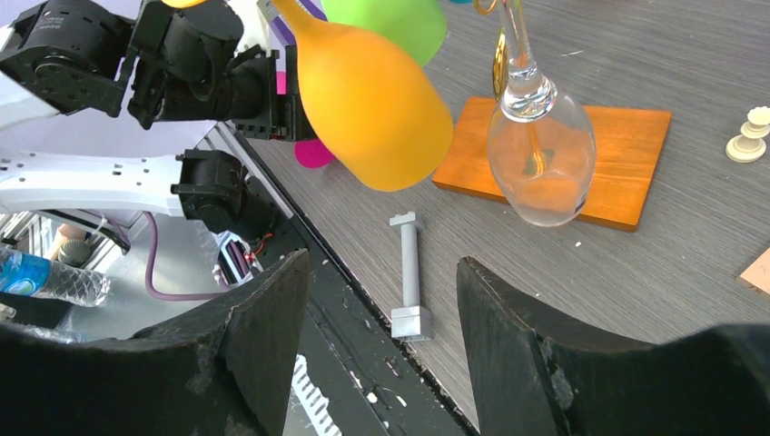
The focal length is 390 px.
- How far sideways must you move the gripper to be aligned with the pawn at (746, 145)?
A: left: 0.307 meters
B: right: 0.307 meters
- B
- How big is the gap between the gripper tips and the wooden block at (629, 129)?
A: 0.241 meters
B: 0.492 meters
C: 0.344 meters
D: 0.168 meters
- C
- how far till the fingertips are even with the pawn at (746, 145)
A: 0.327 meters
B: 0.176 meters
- B
